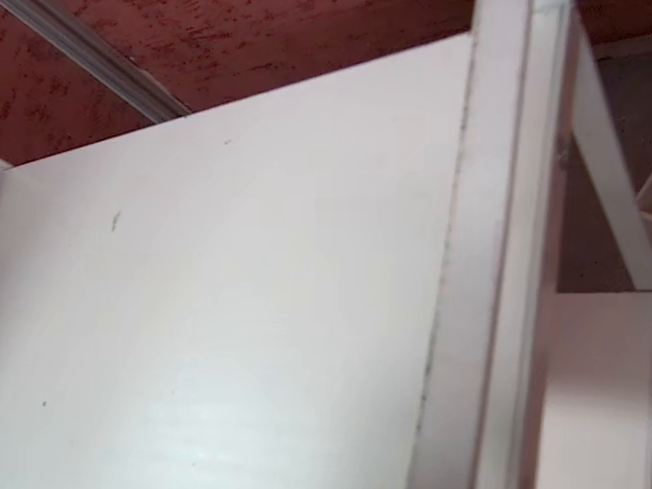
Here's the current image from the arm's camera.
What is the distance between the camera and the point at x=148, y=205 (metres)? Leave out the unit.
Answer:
0.218
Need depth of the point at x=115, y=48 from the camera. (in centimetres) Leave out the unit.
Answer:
83.7
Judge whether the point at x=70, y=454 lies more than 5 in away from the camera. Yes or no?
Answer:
yes
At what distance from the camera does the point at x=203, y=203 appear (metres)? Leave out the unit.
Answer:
0.198
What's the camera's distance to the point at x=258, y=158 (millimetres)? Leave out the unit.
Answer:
189
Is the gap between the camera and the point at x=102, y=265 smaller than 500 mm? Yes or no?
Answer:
yes
